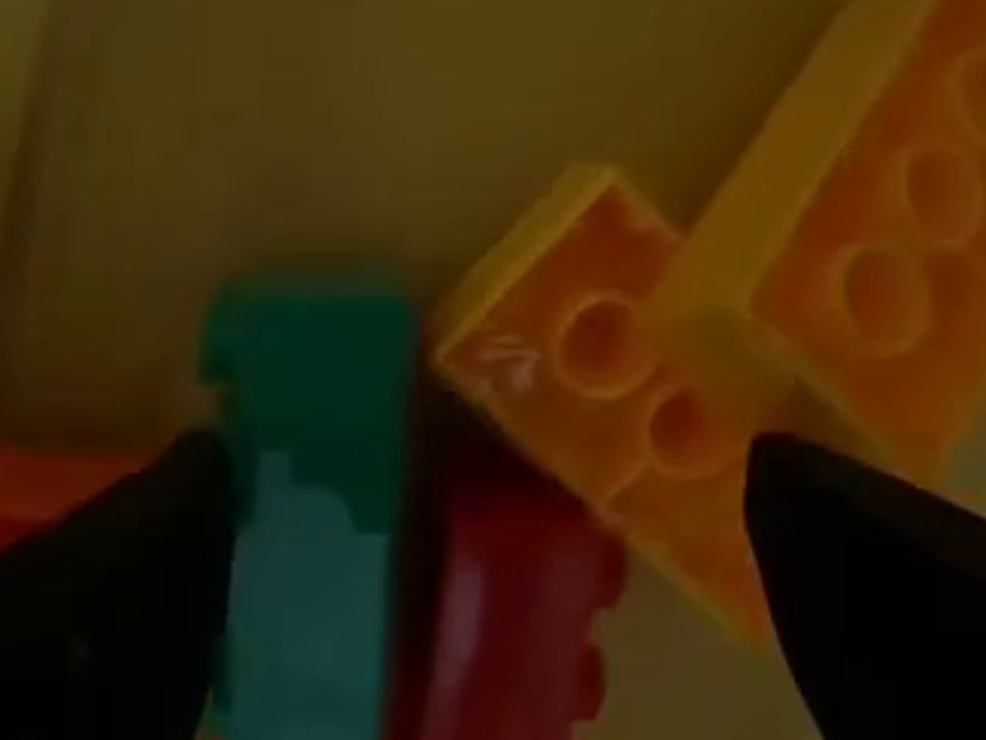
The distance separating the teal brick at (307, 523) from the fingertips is 0.9 in.
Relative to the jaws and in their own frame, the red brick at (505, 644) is 0.0 in right, 0.9 in down and 0.1 in forward.
